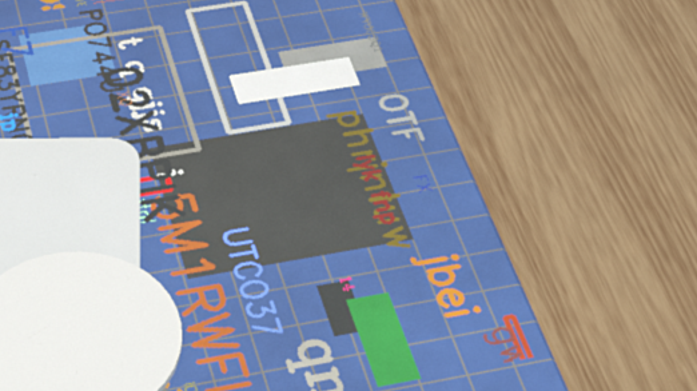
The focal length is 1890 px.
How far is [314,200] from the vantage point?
2.681 ft

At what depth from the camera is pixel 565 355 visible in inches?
68.20

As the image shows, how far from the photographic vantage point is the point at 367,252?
31.48 inches

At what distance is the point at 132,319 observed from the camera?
0.76 metres

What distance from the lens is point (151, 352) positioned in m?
0.75

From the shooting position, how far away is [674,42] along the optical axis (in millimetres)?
2023

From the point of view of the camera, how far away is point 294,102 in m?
0.86

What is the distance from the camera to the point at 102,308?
2.507 ft

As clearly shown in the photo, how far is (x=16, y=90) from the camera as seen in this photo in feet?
2.79

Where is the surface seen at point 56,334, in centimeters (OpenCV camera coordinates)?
(-11.7, 5.6, 75.4)

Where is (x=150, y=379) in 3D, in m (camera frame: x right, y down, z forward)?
(-0.078, 0.073, 0.742)
